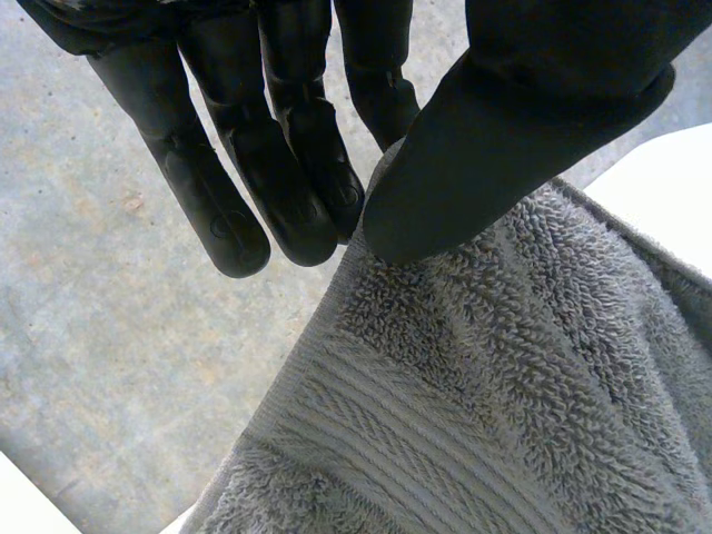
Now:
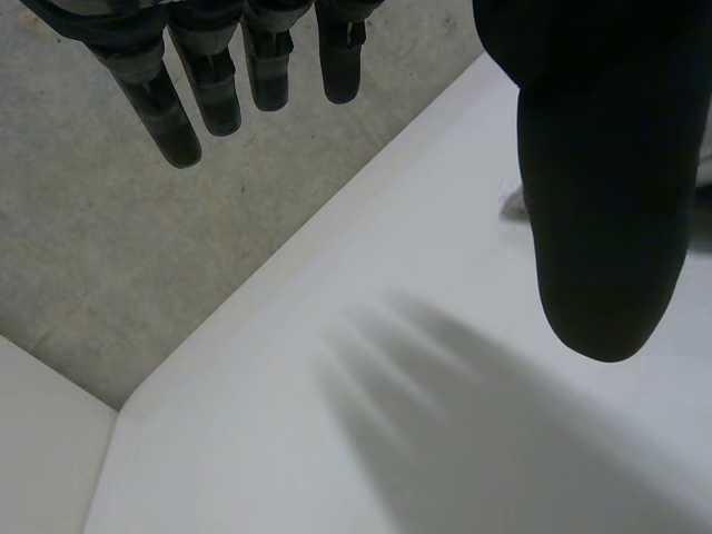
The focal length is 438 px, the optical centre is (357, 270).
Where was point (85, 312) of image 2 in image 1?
[114, 462]
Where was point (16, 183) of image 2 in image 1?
[85, 337]
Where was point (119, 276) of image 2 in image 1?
[154, 429]
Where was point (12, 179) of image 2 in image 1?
[83, 334]
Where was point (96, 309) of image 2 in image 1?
[125, 460]
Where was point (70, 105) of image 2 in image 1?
[148, 274]
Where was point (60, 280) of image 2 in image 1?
[100, 429]
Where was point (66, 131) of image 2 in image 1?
[138, 296]
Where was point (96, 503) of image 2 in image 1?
out of view
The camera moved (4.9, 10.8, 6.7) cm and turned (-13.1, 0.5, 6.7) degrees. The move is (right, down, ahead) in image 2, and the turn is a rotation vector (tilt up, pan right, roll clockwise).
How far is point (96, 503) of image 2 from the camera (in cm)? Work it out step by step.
In image 1: out of view, so can't triangulate
Depth by eye ≈ 44.0 cm
